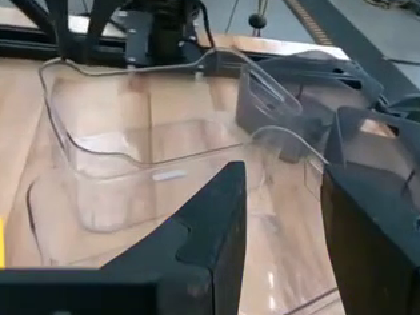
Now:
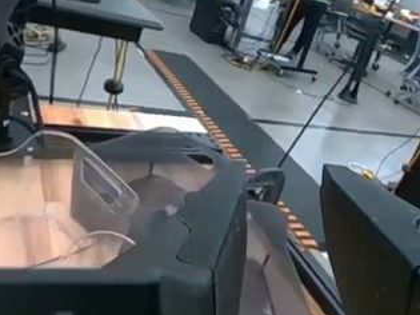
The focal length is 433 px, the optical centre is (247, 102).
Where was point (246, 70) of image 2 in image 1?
[383, 8]
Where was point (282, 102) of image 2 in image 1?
out of view
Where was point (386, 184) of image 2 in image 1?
out of view
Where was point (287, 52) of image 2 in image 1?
out of view
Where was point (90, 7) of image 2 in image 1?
out of view
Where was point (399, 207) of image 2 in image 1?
on the gripper
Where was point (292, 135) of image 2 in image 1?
out of view
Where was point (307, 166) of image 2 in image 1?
out of view
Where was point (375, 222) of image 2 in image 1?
on the gripper
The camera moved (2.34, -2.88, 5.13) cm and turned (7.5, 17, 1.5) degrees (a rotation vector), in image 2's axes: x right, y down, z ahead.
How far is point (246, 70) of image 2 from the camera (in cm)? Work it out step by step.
Match in image 1: (383, 8)
Lens distortion: small
With the camera's turn undone = (383, 8) rotated by (-7.5, -17, -1.5) degrees = (247, 68)
Disparity in y = 68 − 70 = -2 px, too small to triangulate
Depth ≈ 469.8 cm
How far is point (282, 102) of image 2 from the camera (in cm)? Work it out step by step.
Match in image 1: out of view, so can't triangulate
Depth ≈ 407.8 cm
